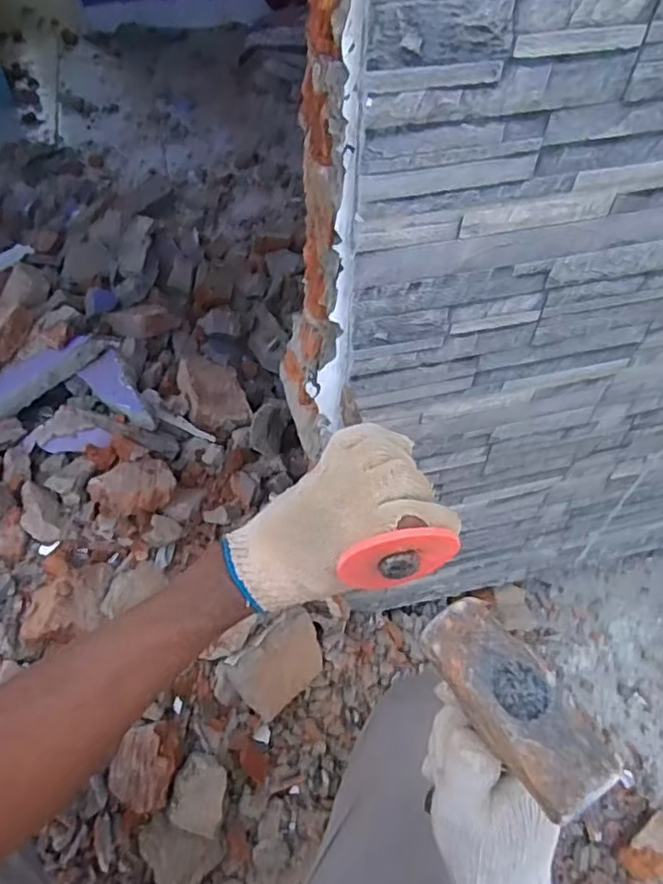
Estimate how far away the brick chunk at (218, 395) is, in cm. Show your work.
Opposite edges: (191, 355), (224, 436)
Real span ≈ 13.8 cm
Apparent span = √((224 - 191)² + (436 - 355)²) = 87 px
Focal length ≈ 620 px
Depth = focal length × real span / apparent span = 620 × 13.8 / 87 = 98.3 cm
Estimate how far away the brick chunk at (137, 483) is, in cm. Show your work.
Opposite edges: (90, 496), (176, 480)
Real span ≈ 11.4 cm
Apparent span = √((176 - 90)² + (496 - 480)²) = 87 px
Depth = focal length × real span / apparent span = 620 × 11.4 / 87 = 81.2 cm
